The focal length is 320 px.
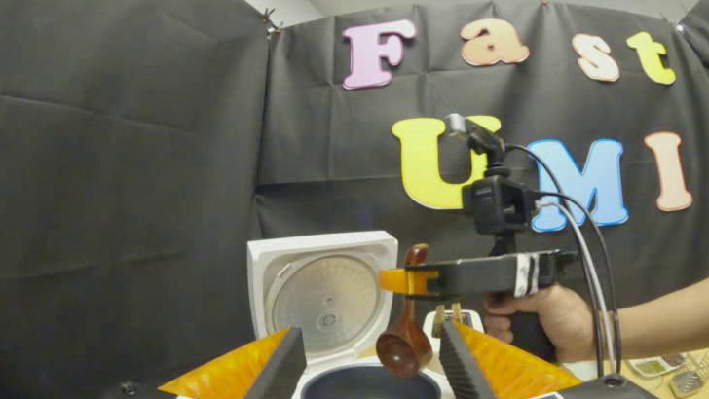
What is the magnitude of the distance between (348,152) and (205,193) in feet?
1.670

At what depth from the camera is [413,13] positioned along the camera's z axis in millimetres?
1055

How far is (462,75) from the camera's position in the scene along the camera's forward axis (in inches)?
37.99

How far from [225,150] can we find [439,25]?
977 mm

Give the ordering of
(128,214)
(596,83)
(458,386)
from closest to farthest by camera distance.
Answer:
(458,386) → (128,214) → (596,83)

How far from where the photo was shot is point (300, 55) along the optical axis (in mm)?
1180

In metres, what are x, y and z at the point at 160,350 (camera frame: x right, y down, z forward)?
(-0.581, 0.509, 0.683)

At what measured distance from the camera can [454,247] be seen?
3.068ft

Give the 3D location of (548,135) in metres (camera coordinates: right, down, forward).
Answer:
(0.628, -0.234, 0.845)

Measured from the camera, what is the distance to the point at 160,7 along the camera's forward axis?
27.30 inches

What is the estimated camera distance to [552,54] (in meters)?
0.842

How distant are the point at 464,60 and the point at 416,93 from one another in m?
0.236

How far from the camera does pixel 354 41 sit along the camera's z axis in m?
1.108

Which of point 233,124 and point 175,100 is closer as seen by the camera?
point 175,100

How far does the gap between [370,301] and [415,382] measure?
20.2 centimetres

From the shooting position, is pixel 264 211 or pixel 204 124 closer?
pixel 204 124

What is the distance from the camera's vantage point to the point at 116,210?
0.649 meters

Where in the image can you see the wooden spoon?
(404, 346)
